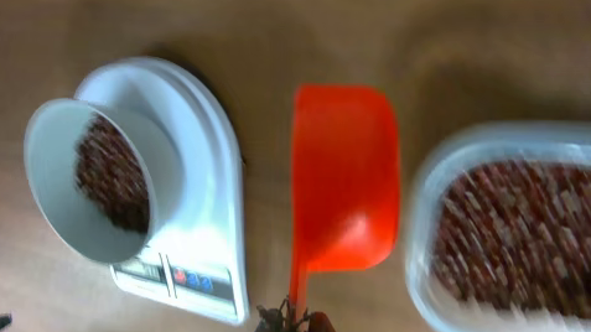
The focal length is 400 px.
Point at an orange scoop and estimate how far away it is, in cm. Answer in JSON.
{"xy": [346, 148], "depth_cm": 9.5}
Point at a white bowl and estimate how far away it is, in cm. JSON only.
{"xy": [105, 244], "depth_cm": 30.8}
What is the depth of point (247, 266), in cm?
35.3
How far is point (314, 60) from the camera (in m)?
0.27
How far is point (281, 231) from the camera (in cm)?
32.7
